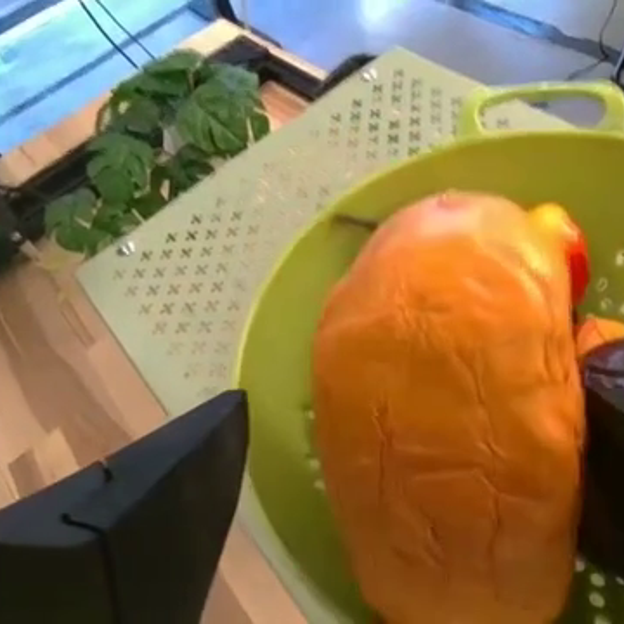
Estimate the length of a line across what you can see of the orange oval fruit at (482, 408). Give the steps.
Physical span ≈ 4.6 cm
Opposite edges: (316, 416), (581, 404)
Span in the image = √((581 - 316)² + (416 - 404)²) = 265 px
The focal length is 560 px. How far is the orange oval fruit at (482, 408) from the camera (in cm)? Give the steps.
Depth = focal length × physical span / span in the image = 560 × 4.6 / 265 = 9.7 cm
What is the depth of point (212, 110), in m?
0.416
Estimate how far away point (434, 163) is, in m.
0.179
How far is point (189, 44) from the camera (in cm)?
68.8
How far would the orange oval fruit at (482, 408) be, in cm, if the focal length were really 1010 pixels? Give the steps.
Depth = focal length × physical span / span in the image = 1010 × 4.6 / 265 = 17.5 cm
